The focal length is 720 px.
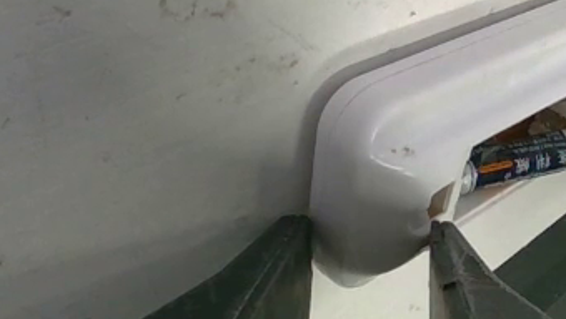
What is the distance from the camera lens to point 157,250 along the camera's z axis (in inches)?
5.20

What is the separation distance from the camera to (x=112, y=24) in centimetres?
10.1

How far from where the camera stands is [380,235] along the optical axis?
0.142 meters

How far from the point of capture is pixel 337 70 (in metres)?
0.136

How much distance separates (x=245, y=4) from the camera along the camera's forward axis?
0.114 m

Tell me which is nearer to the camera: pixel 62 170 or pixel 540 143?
pixel 62 170

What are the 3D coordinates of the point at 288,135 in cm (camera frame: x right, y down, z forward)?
(0.2, -0.5, 13.8)

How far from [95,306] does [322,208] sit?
0.045m

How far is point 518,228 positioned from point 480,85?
0.396 feet

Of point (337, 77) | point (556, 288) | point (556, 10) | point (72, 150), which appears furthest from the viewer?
point (556, 288)

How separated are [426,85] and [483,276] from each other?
0.143 feet

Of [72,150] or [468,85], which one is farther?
[468,85]

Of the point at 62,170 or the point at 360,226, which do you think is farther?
the point at 360,226

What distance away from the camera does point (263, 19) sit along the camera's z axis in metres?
0.118

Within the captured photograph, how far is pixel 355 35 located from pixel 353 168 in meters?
0.025

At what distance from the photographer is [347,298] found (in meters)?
0.188

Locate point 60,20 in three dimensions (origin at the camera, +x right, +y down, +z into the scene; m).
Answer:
(-0.028, -0.018, 0.097)

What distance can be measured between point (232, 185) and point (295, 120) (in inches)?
0.66

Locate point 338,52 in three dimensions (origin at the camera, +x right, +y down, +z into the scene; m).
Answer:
(0.011, -0.020, 0.134)

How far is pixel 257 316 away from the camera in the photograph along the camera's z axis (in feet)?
0.307

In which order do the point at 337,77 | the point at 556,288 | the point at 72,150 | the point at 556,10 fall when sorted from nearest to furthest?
the point at 72,150
the point at 337,77
the point at 556,10
the point at 556,288

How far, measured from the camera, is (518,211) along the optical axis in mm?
237

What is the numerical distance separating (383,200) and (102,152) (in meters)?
0.052
